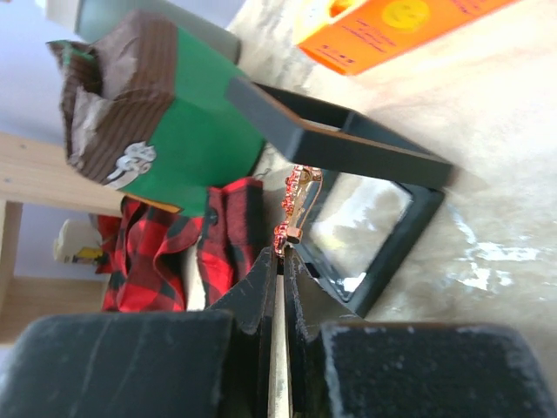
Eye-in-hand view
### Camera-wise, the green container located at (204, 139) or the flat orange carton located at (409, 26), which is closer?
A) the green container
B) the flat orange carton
B) the flat orange carton

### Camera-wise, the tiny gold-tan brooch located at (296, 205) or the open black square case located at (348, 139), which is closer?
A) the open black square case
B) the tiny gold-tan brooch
A) the open black square case

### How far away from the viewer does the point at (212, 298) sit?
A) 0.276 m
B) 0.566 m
A) 0.276 m

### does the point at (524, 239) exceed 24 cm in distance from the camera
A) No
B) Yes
A) No

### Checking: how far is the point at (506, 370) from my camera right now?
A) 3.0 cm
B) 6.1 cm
A) 3.0 cm

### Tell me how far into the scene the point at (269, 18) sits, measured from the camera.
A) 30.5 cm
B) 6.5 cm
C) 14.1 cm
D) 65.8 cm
A) 30.5 cm

